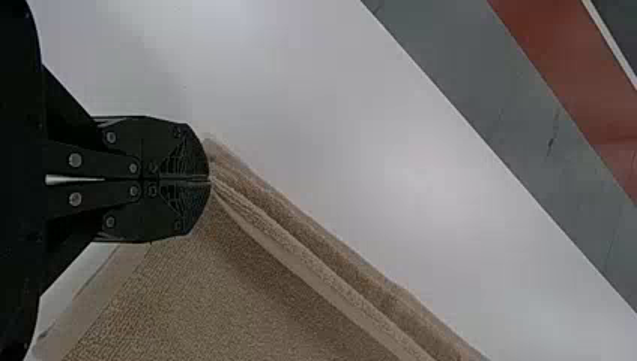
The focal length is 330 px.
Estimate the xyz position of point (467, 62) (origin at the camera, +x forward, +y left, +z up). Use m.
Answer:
(1.610, -0.744, 0.581)

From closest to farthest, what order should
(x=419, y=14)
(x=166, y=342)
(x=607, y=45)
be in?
1. (x=166, y=342)
2. (x=419, y=14)
3. (x=607, y=45)

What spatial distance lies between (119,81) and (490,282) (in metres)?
0.394

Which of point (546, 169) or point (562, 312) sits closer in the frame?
point (562, 312)

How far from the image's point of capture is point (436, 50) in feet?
4.985

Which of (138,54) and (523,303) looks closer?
(138,54)

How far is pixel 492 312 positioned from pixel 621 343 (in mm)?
275

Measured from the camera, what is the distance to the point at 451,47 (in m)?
1.566

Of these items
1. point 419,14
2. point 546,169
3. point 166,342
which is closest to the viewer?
point 166,342

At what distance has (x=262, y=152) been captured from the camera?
0.838 ft

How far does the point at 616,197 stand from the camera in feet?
6.985

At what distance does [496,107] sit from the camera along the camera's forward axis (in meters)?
1.672

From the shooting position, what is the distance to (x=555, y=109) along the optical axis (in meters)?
1.915

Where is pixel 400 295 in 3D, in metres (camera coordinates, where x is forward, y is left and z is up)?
(0.298, -0.075, -0.107)

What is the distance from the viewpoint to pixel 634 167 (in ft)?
7.508

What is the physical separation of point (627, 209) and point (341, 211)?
9.193 feet

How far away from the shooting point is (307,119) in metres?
0.276

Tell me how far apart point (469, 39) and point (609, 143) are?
1384 mm

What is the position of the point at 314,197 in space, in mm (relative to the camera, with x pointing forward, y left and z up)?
(272, 3, -15)

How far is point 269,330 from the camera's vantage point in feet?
0.805

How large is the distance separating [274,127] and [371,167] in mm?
98

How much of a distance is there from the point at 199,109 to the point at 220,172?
49mm

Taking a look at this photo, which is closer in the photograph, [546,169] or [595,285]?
[595,285]
